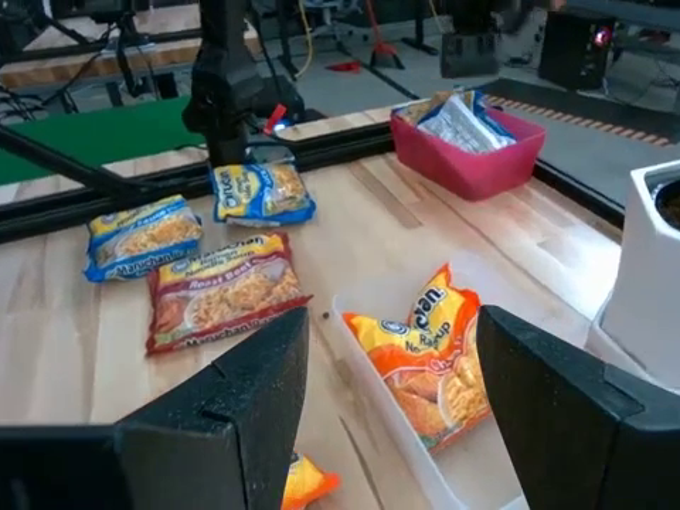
Of the surface at 548,149 and the surface at 594,326, the shallower in depth is the surface at 594,326.
The segment joining the surface at 166,112 and the surface at 548,149 has a length of 198 cm.
Taking depth into account, the surface at 489,121 and the surface at 656,349 are 37 cm apart.
In camera coordinates, the surface at 320,420 has a depth of 34 cm.
Relative to the camera, the surface at 333,36 sits at a depth of 468 cm.
The surface at 489,121 sits 59 cm from the camera.
